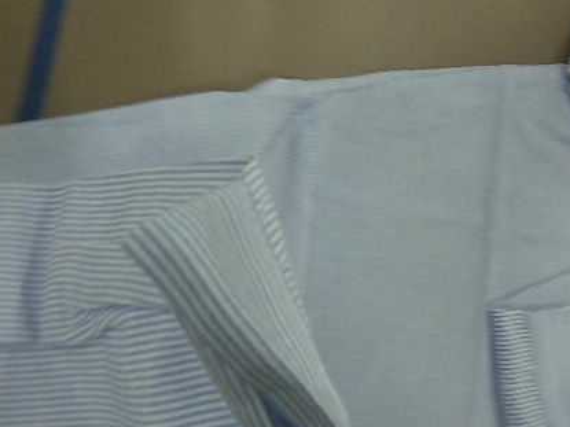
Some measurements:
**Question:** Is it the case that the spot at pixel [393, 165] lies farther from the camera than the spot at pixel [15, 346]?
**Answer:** Yes

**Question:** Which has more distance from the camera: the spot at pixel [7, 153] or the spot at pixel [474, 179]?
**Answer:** The spot at pixel [474, 179]

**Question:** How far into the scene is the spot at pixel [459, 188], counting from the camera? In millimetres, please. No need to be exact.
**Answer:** 352 mm

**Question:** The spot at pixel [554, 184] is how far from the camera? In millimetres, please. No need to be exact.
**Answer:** 375 mm

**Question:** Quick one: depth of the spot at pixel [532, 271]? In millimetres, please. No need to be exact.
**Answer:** 362 mm

